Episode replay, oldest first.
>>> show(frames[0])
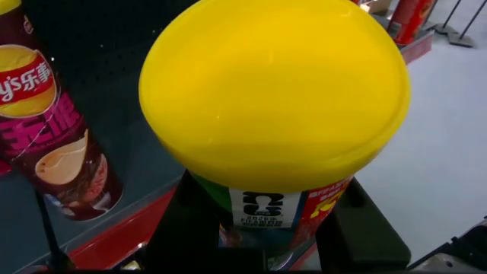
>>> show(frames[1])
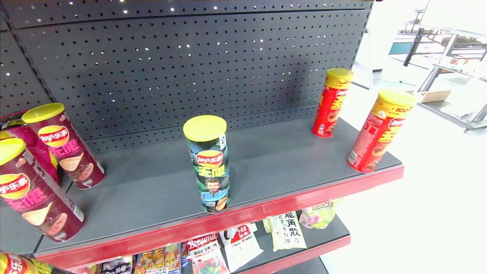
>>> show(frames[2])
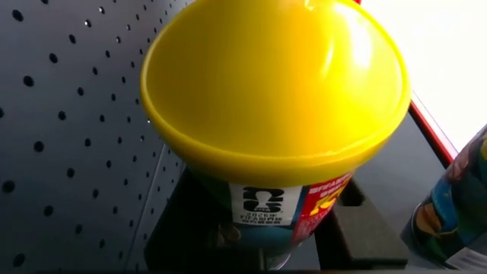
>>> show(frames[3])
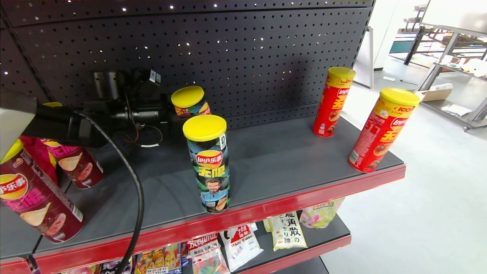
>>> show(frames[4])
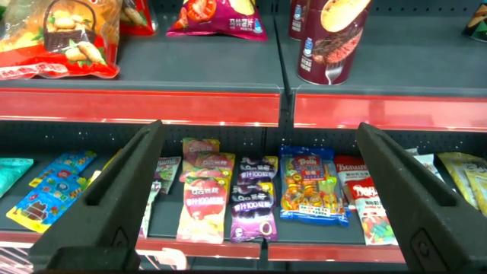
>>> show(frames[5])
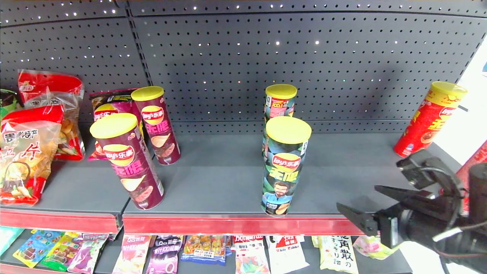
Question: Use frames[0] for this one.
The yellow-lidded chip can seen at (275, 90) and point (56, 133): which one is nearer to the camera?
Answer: yellow-lidded chip can seen at (275, 90)

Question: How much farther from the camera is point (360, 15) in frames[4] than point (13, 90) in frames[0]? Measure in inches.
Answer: 3.5

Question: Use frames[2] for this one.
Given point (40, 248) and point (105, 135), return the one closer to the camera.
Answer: point (40, 248)

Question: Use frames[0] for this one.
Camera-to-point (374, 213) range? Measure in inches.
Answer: 3.0

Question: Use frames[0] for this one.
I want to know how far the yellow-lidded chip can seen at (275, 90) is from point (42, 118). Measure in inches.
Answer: 7.8

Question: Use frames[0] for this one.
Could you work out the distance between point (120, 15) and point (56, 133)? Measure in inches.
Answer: 13.4

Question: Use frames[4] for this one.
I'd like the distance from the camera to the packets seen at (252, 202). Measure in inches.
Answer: 24.9

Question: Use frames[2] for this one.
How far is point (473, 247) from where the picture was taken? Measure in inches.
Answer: 6.4

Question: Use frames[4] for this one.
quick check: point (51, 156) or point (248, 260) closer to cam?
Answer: point (248, 260)

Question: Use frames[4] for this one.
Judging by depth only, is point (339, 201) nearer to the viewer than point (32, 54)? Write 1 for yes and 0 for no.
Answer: 0

